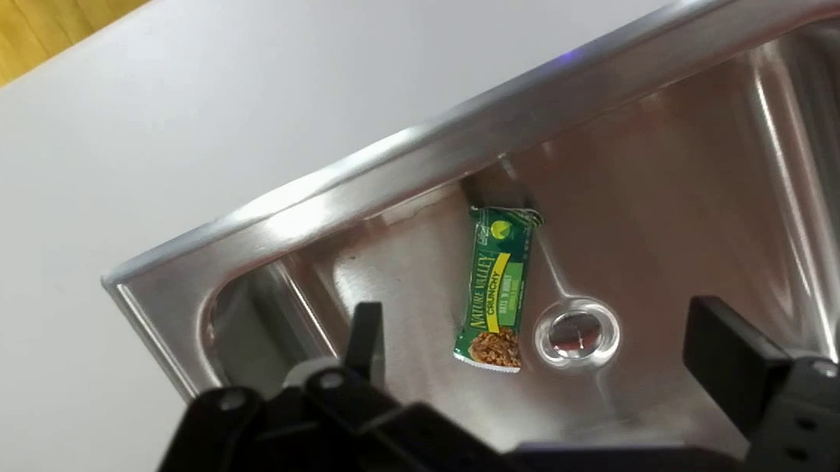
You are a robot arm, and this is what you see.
(1) Which thirds line could the drain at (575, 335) reach without crossing the centre of the frame: right or left?
Solution: right
(2) Which side of centre, right or left, is the only one the drain is present in?
Solution: right
